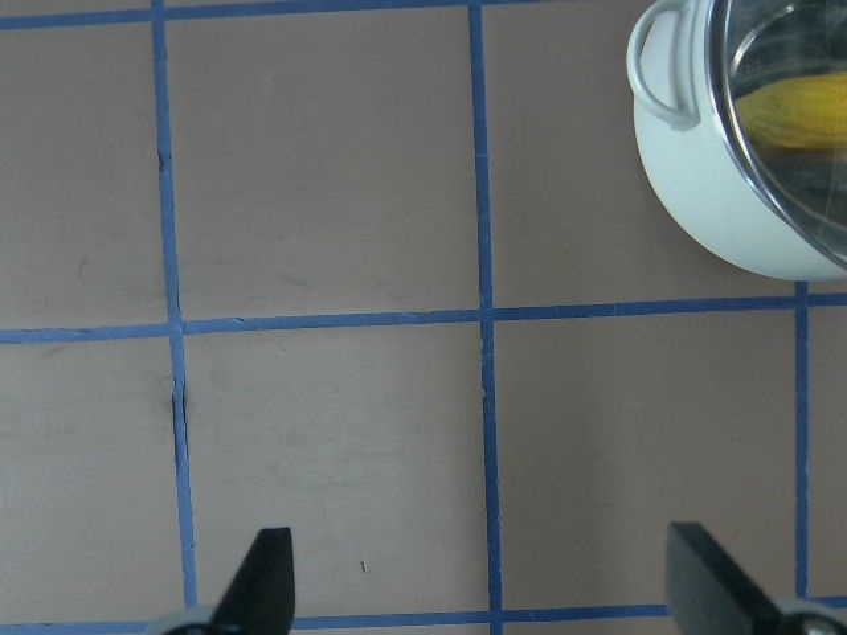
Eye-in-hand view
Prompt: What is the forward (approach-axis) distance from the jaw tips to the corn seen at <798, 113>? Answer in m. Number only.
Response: 0.227

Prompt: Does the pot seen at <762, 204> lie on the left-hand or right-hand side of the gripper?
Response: right

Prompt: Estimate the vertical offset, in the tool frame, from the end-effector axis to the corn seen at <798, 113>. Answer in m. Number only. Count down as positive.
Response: -0.160

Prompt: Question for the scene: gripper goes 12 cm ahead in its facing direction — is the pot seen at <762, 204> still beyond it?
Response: yes

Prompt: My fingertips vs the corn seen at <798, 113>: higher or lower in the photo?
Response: lower

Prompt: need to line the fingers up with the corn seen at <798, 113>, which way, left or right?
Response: right

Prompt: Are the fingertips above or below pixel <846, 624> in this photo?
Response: above

